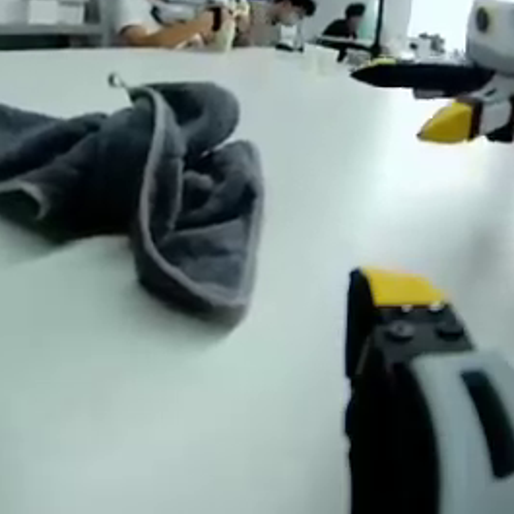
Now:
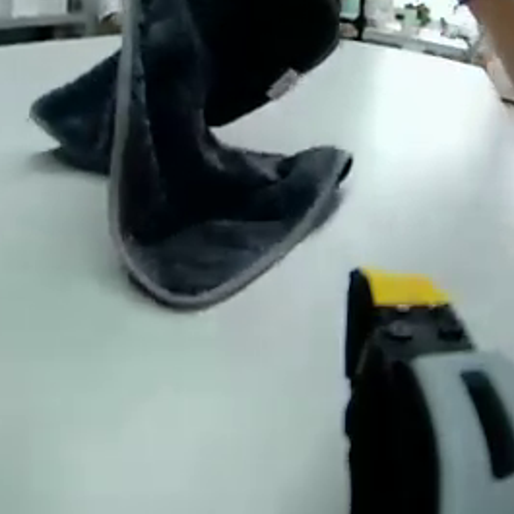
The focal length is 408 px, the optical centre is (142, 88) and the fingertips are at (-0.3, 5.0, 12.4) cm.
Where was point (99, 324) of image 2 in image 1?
[98, 332]
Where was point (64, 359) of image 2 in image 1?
[62, 366]
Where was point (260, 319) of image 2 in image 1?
[260, 330]
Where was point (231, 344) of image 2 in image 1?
[229, 354]
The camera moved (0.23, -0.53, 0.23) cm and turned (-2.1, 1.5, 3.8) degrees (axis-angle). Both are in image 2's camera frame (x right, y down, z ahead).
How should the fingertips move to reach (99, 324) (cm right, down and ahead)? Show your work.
In image 1: (98, 332)
Lens distortion: too large to triangulate
Estimated depth ~ 19.8 cm
Right of the camera ~ -2.3 cm
Down from the camera ~ 13.1 cm
From the fingertips = (right, down, depth) - fingertips = (-2.3, 13.1, 19.8) - (-0.3, 5.0, 12.4) = (-2.0, 8.1, 7.4) cm
If I closed now, would that point be between the fingertips? no
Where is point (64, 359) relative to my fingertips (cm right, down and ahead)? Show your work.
In image 1: (62, 366)
Lens distortion: too large to triangulate
Estimated depth ~ 17.1 cm
Right of the camera ~ -3.9 cm
Down from the camera ~ 13.8 cm
From the fingertips = (right, down, depth) - fingertips = (-3.9, 13.8, 17.1) - (-0.3, 5.0, 12.4) = (-3.6, 8.8, 4.7) cm
If I closed now, would that point be between the fingertips? no
